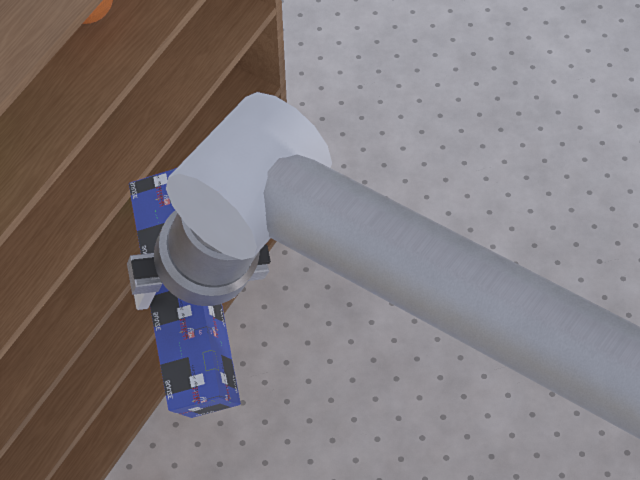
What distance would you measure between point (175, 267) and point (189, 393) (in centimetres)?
11.6

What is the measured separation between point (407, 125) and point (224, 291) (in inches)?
49.92

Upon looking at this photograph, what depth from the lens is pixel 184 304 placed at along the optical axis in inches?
45.76

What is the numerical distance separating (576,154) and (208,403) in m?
1.251

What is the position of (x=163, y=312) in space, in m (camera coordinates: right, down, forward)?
(-0.118, 0.055, 1.166)

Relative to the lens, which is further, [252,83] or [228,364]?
[252,83]

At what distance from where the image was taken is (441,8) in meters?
2.443

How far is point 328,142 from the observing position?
2303mm

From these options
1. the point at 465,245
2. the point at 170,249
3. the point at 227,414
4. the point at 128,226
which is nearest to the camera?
the point at 465,245

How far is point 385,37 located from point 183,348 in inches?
52.54

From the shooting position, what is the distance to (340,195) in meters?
0.921

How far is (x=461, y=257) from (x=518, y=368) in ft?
0.232

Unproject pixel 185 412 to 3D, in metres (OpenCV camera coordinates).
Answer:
(-0.101, 0.129, 1.163)

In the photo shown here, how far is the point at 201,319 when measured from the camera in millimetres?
1155

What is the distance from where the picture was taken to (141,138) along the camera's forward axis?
5.667 feet

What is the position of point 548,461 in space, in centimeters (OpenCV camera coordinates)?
(29.7, 28.8, 201.6)

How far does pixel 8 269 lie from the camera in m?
1.636

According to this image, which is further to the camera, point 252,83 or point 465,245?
point 252,83

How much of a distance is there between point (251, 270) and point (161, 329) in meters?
0.110

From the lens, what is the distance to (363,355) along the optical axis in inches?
82.90

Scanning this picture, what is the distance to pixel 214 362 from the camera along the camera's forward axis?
1146 millimetres

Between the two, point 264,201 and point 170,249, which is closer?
point 264,201

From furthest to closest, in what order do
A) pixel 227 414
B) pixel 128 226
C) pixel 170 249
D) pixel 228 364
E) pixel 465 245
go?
pixel 227 414 → pixel 128 226 → pixel 228 364 → pixel 170 249 → pixel 465 245
